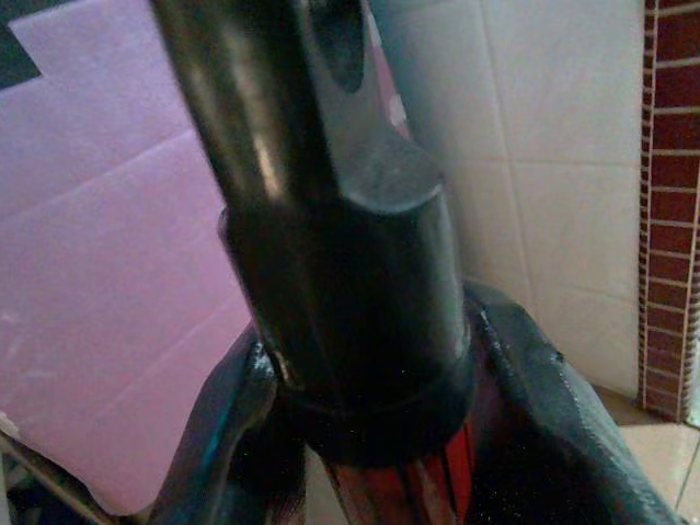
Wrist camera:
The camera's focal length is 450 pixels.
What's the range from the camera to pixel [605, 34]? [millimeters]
Roughly 470 millimetres
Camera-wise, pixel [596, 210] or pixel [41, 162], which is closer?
Pixel [41, 162]
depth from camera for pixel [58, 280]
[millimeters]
Roughly 370 millimetres
